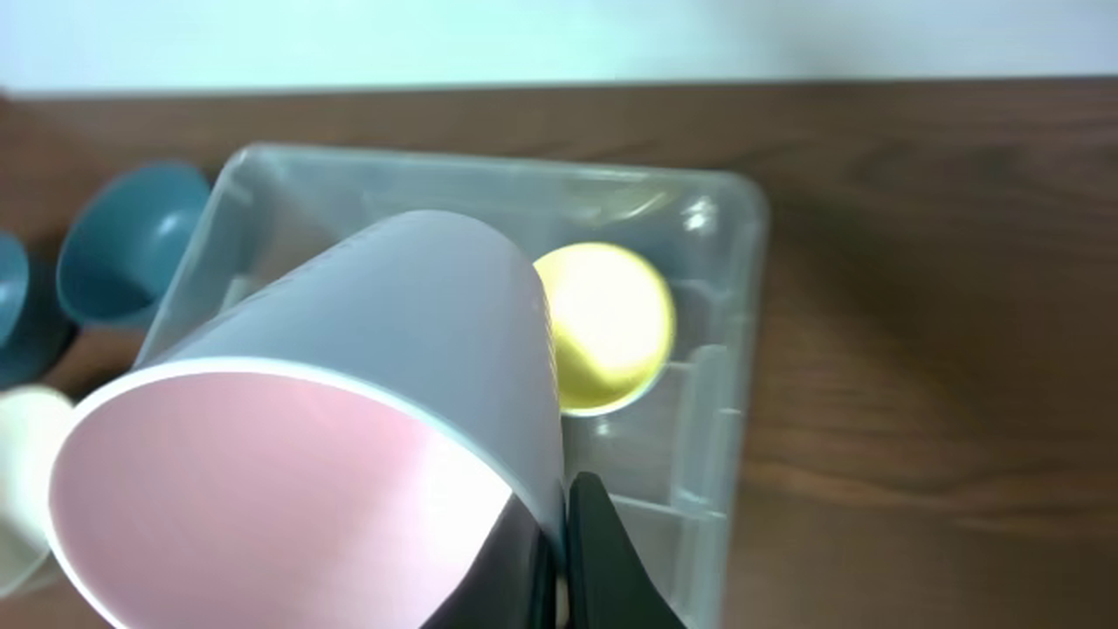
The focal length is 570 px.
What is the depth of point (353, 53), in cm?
55.0
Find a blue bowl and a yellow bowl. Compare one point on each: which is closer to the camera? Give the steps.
Blue bowl: at (137, 221), depth ~ 57.6 cm
Yellow bowl: at (612, 311), depth ~ 40.4 cm
Comparison: 40.4 < 57.6
Answer: yellow bowl
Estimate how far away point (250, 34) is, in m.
0.549
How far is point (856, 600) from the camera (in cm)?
35.6
